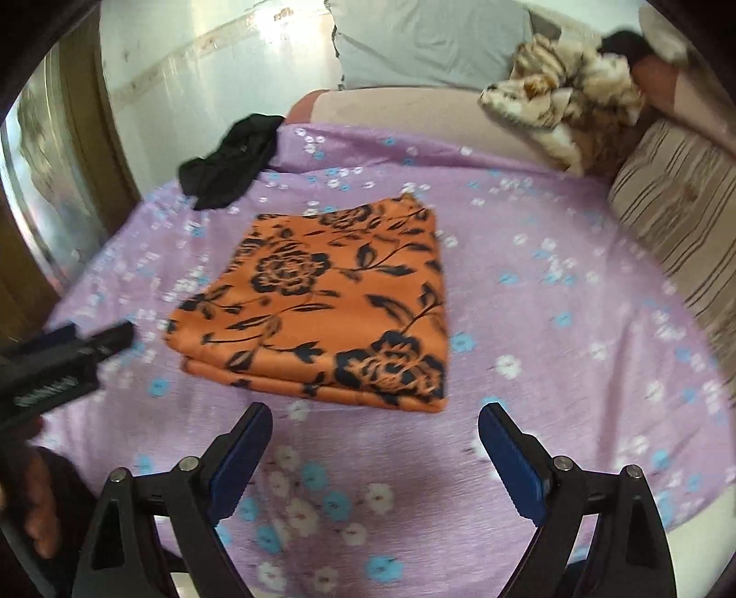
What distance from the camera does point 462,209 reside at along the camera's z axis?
396 mm

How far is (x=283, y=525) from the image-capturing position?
0.152 m

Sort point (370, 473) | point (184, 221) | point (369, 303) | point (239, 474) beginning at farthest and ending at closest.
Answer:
point (184, 221), point (369, 303), point (370, 473), point (239, 474)

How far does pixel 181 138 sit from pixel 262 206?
0.687 metres

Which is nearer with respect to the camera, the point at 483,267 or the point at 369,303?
the point at 369,303

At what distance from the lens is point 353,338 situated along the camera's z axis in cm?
21.1

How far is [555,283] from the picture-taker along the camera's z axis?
11.19 inches

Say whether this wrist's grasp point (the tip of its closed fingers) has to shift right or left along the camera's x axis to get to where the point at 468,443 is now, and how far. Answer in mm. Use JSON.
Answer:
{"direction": "right", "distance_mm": 69}

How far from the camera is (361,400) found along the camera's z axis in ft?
0.669

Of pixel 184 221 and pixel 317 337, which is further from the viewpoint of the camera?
pixel 184 221

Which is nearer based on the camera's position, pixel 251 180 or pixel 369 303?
pixel 369 303

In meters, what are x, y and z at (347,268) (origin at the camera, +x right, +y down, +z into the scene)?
(-0.024, -0.052, 0.269)

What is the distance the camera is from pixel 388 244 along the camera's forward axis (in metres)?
0.285

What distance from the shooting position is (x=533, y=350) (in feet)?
0.760

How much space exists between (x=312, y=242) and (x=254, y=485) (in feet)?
0.805

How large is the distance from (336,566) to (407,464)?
9.0 cm

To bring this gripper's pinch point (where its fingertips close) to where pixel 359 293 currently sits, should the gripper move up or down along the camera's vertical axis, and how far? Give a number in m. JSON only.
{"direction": "up", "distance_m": 0.062}

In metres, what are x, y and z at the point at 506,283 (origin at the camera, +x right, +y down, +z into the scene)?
(0.148, -0.044, 0.287)

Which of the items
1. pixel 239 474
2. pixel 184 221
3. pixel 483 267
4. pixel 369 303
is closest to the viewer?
pixel 239 474

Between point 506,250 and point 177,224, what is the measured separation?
57.6cm

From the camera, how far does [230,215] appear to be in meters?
0.426

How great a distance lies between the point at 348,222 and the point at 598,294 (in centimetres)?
32.8

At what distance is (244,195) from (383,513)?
555mm

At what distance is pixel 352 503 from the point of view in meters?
0.165

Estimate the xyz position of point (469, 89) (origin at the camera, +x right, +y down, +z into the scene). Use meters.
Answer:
(0.228, -0.549, 0.467)

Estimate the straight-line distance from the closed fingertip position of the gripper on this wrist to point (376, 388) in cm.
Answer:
6.3

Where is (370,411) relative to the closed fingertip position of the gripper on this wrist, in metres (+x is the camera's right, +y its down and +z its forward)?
(-0.003, 0.031, 0.080)
